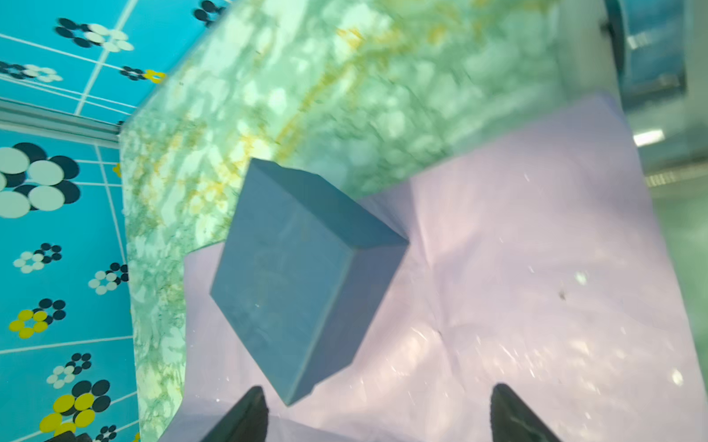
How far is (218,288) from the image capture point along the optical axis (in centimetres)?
27.9

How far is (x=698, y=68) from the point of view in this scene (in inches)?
4.54

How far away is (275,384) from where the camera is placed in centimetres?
22.5

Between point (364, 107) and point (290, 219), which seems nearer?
point (290, 219)

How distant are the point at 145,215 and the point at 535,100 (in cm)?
64.6

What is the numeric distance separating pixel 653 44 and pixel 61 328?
0.89 metres

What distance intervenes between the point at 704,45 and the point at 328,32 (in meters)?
0.27

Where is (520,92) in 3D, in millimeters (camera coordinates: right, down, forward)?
(111, -80, 191)

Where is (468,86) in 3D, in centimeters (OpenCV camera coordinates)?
(8.4, -9.2, 21.3)

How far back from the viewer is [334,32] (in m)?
0.30

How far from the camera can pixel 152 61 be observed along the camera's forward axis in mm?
547

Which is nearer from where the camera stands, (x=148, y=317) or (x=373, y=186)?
(x=373, y=186)

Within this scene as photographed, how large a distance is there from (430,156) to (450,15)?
9.8 centimetres

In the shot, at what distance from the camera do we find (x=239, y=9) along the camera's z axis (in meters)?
0.40

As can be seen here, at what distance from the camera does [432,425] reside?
225mm

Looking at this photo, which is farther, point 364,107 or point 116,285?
point 116,285

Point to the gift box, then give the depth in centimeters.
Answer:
[291, 276], 21.6 centimeters

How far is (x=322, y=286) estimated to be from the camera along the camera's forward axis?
196 millimetres
